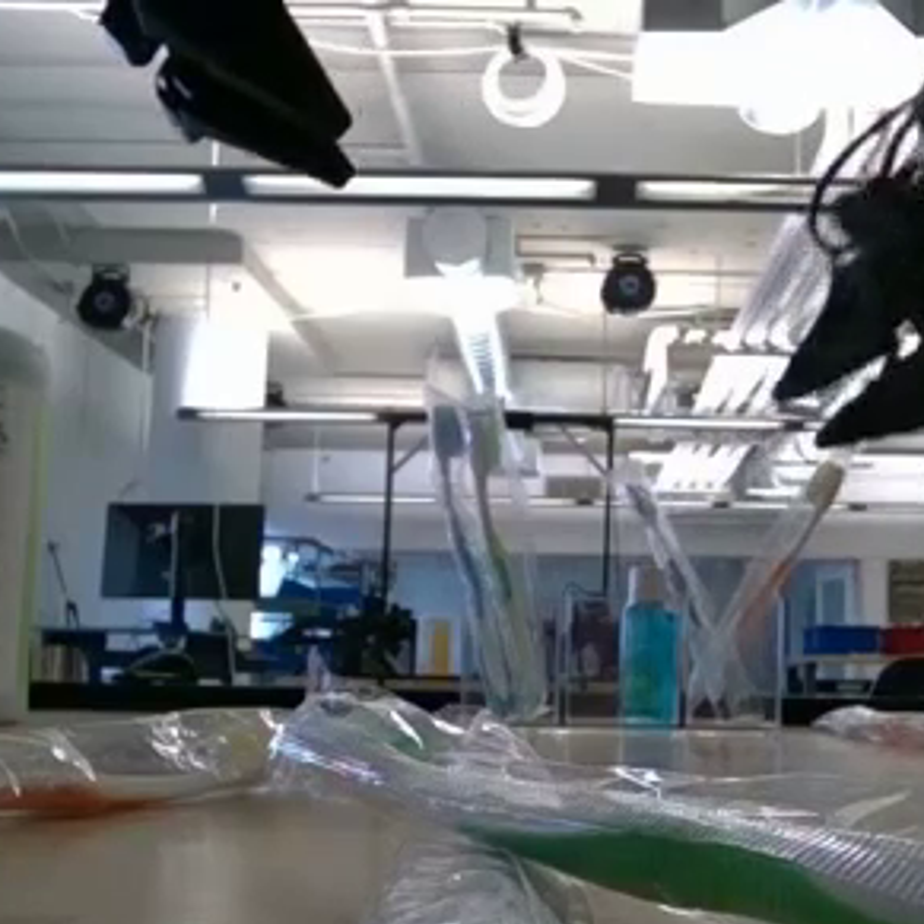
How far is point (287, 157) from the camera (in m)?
0.443
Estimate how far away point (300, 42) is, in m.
0.379
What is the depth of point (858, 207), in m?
0.491
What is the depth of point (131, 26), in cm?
41.2
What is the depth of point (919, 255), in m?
0.481
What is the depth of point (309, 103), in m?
0.384
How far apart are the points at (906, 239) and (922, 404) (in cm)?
12.7
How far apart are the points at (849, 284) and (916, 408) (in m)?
0.096
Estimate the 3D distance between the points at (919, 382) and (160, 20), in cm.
41.6
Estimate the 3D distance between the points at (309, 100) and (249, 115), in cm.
7.0
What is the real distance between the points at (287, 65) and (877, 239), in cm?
26.7
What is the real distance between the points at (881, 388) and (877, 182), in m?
0.112
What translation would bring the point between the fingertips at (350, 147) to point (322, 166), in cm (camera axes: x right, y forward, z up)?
-1.7, 2.2, 0.1
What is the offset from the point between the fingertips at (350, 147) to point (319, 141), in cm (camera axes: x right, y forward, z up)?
-1.8, 2.2, 1.2
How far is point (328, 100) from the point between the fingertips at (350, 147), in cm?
3.2
